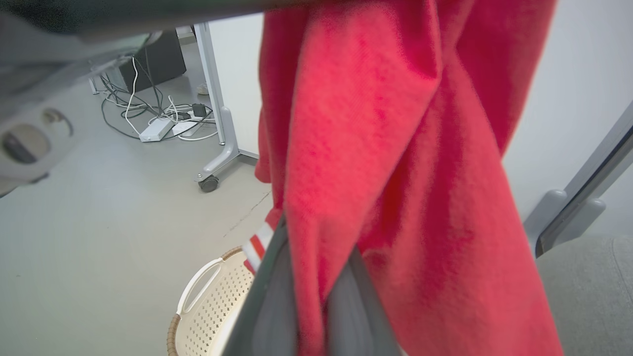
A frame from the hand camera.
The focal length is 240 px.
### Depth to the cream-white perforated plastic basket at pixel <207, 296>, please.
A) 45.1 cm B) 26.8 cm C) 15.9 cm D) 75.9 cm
A)

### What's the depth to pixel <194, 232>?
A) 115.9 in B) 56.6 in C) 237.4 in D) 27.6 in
D)

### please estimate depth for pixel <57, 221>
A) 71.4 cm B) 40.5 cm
A)

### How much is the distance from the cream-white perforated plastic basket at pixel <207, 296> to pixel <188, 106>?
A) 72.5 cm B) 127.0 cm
B)

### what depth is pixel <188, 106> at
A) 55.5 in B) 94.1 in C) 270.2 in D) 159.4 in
A)

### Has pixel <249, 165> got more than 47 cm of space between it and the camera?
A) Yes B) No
A)

